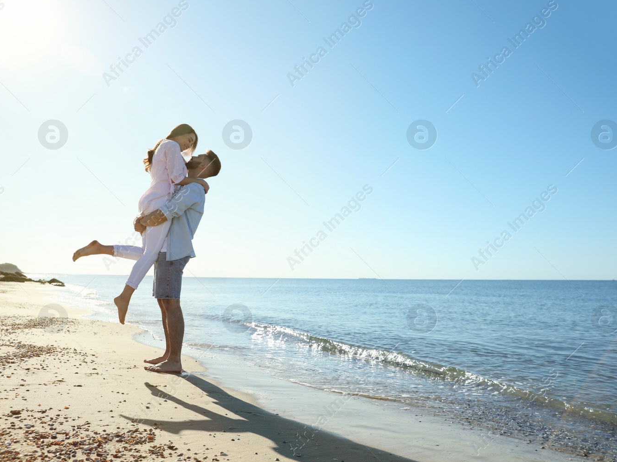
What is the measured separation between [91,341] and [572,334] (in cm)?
1685

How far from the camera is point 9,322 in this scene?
8.52 m

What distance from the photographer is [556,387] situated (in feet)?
23.1

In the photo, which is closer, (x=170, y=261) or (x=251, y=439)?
(x=251, y=439)

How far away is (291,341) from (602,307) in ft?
126

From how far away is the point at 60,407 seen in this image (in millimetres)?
3248

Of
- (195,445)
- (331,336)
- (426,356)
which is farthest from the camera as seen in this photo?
(331,336)

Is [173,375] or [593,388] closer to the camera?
[173,375]

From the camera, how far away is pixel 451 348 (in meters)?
11.0

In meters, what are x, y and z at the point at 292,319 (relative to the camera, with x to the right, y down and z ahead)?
(-0.68, 4.01, 18.62)

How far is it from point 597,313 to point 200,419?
36253 millimetres

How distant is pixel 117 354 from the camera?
6233 mm

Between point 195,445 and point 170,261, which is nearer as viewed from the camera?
point 195,445

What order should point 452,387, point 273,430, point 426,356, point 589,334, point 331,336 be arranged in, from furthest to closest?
point 589,334
point 331,336
point 426,356
point 452,387
point 273,430

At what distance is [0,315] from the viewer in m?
9.99

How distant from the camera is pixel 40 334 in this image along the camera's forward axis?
736cm

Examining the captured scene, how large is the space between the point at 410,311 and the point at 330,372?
68.8 feet

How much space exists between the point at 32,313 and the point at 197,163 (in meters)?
9.62

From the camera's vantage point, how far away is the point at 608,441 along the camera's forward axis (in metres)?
4.44

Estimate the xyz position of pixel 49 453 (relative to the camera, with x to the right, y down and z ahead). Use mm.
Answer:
(-1450, 1253, 2396)

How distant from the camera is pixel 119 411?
130 inches

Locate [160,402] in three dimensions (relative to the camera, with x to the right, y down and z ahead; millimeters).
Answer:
(-1299, 1518, 3701)

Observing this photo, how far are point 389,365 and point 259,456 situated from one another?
20.0 ft
